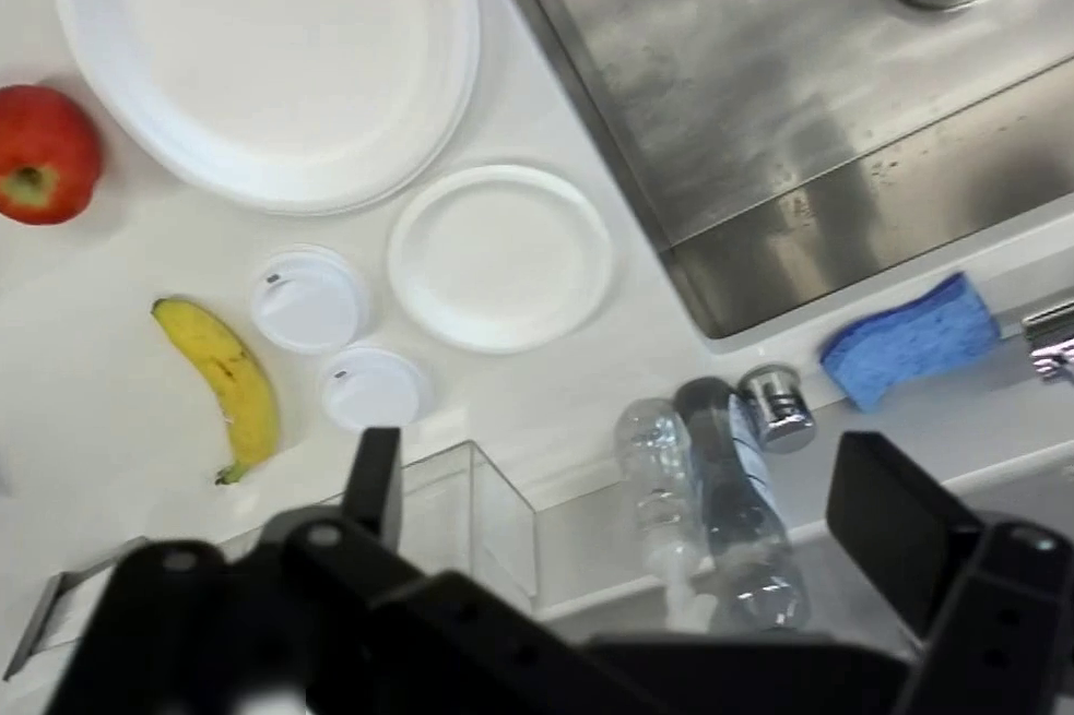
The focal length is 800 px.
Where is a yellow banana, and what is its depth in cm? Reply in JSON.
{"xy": [226, 384], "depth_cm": 58.9}
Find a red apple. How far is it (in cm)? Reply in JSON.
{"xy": [32, 155], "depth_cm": 43.1}
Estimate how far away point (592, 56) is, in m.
1.091
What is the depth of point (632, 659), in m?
0.093
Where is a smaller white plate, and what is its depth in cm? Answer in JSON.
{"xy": [502, 258], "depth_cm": 53.8}
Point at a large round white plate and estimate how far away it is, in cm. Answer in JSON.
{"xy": [269, 87], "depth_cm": 46.4}
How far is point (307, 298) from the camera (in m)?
0.552
